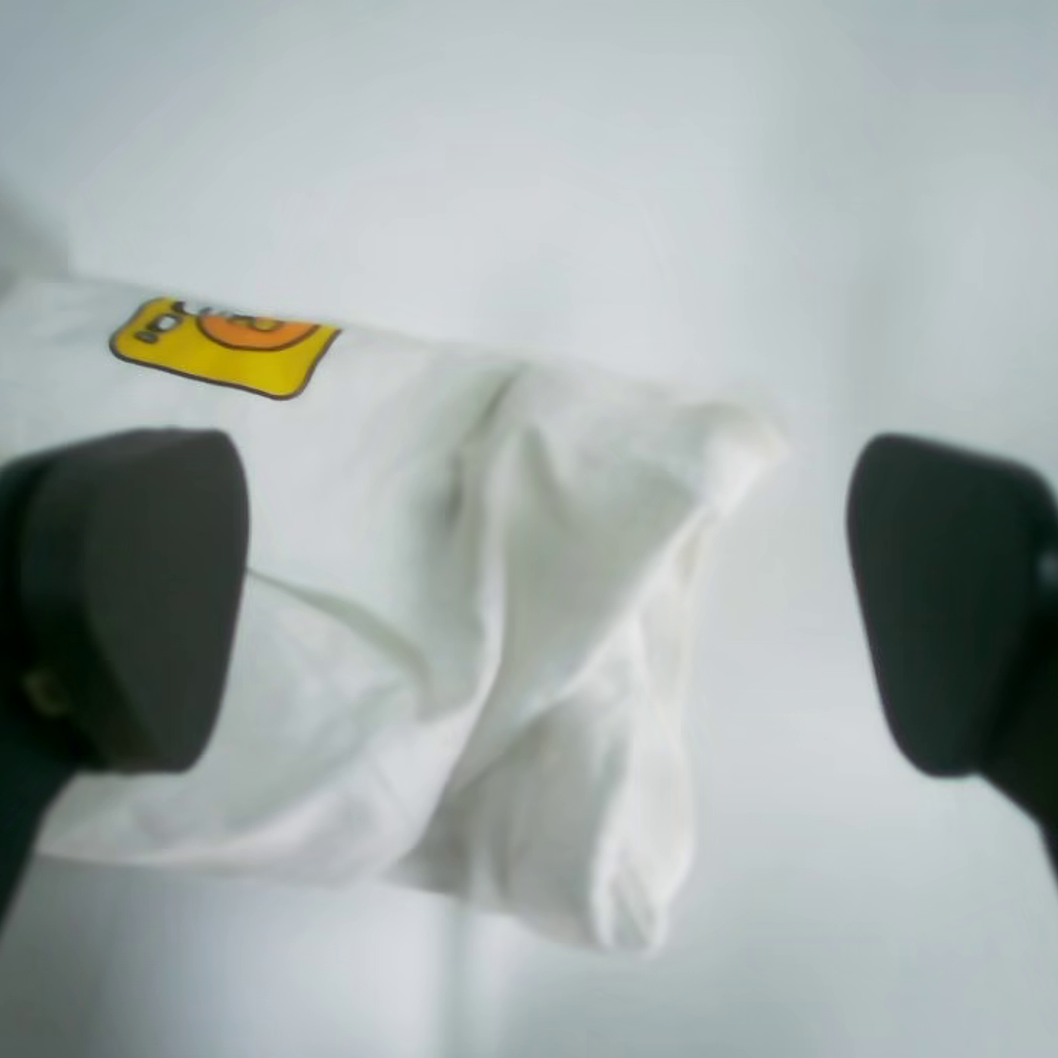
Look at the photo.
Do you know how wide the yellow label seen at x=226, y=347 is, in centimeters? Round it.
3
